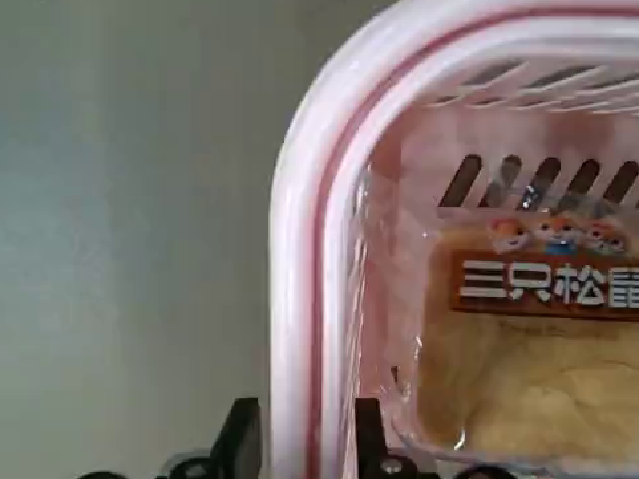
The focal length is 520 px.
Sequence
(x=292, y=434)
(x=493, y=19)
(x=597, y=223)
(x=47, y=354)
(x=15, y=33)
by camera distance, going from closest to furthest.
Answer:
(x=493, y=19), (x=292, y=434), (x=597, y=223), (x=15, y=33), (x=47, y=354)

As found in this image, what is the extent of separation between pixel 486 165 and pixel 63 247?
0.682 feet

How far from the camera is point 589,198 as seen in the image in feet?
0.77

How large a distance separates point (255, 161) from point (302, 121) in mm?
150

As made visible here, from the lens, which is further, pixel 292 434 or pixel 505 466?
pixel 505 466

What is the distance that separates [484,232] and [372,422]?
2.58 inches

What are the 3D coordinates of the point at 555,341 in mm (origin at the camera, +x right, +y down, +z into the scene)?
(72, 31, 153)

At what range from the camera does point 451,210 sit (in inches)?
9.42

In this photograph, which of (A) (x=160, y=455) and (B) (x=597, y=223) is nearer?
(B) (x=597, y=223)

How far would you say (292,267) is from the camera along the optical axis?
0.311 feet

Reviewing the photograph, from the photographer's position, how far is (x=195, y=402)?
0.27 m

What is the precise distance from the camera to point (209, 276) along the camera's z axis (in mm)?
255

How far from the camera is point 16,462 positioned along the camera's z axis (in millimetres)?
288

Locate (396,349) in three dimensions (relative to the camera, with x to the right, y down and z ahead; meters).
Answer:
(0.027, 0.038, 0.177)

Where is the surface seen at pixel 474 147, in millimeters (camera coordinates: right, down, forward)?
(71, -42, 232)

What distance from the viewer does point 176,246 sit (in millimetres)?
253

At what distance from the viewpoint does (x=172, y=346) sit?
26.6 cm

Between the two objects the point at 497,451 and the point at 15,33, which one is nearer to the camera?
the point at 497,451

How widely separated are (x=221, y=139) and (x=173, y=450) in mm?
169

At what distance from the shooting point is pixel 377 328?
0.25 metres

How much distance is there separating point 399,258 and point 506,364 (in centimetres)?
9.1

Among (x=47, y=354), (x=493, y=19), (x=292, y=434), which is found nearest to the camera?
(x=493, y=19)

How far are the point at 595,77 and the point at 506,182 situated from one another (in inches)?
4.51
